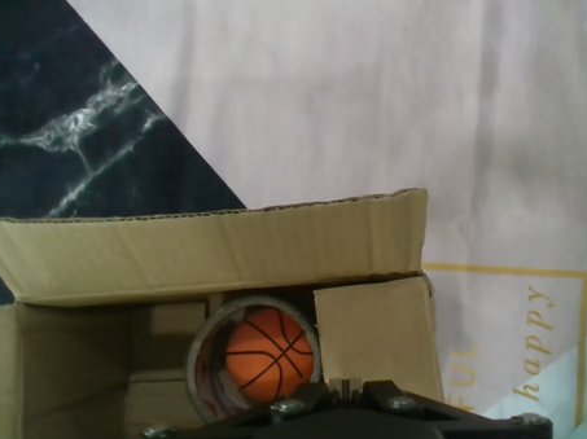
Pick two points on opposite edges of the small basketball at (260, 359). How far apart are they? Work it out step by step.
Physical size ≈ 5.3 cm
Edge pixels: (232, 377), (305, 333)
Size in pixels = √((305 - 232)² + (377 - 333)²) = 85 px
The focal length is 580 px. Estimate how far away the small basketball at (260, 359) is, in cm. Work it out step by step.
Distance from the camera = focal length · physical size / size in pixels = 580 · 5.3 / 85 = 36.2 cm
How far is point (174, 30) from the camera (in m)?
0.446
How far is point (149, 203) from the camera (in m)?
0.433
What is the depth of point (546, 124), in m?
0.432
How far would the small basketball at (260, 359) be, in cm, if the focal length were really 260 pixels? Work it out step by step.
Distance from the camera = focal length · physical size / size in pixels = 260 · 5.3 / 85 = 16.2 cm
